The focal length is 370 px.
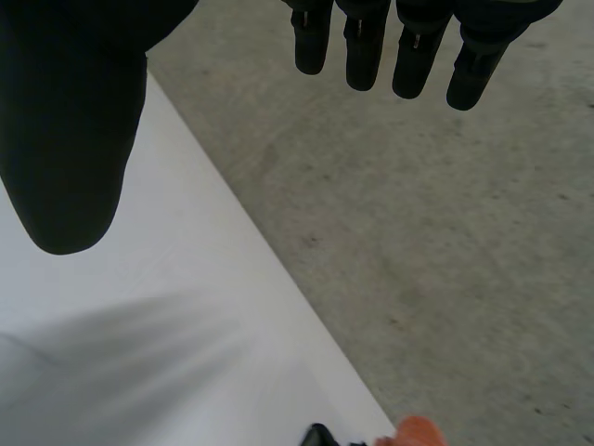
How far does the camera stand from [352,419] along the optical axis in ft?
1.66

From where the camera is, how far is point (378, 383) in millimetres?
644

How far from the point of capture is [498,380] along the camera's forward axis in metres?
0.59

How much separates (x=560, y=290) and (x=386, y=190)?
31.2 cm

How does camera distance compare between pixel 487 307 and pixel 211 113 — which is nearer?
pixel 487 307

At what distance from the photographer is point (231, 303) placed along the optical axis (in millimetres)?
438

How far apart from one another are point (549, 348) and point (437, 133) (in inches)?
15.33

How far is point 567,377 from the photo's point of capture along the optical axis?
1.840 feet

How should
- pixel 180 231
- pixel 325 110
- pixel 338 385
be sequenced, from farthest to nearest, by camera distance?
1. pixel 325 110
2. pixel 338 385
3. pixel 180 231

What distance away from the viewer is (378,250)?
0.65 metres

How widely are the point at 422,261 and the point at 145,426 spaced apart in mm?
509

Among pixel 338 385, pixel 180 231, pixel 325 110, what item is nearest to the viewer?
pixel 180 231

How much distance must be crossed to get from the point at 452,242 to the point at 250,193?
1.259 ft

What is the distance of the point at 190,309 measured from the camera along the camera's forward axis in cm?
36.1

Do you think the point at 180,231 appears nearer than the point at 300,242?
Yes

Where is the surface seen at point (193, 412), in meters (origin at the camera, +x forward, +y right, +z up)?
(0.280, -0.077, -0.148)

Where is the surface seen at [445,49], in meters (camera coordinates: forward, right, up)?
(0.631, 0.265, 0.296)

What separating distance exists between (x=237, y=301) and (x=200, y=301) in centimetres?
7.4

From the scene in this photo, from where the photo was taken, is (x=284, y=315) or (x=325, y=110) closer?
(x=284, y=315)

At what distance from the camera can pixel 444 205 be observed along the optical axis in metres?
0.62

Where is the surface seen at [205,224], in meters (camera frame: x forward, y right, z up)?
(0.521, -0.125, -0.006)

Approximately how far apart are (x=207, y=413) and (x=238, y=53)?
0.68m

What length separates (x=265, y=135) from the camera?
2.377ft
